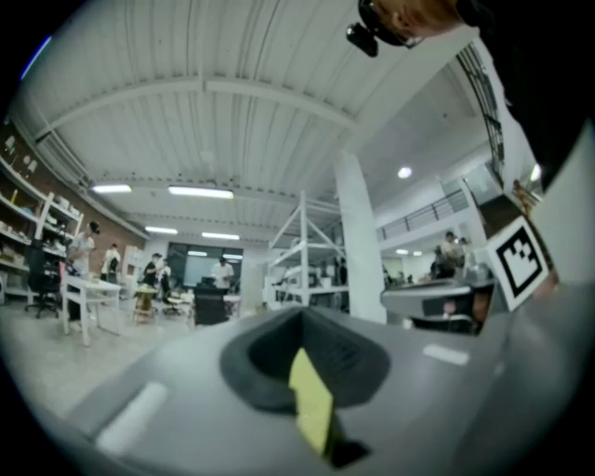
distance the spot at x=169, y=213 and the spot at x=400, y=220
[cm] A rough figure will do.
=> ~957 centimetres
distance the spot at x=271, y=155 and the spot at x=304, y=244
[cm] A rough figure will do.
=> ~156 centimetres
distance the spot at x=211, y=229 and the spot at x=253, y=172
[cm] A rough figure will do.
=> ~277 centimetres
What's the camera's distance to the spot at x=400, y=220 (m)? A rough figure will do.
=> ~6.27 metres
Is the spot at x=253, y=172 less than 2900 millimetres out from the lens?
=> yep
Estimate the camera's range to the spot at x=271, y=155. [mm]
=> ~1942 millimetres
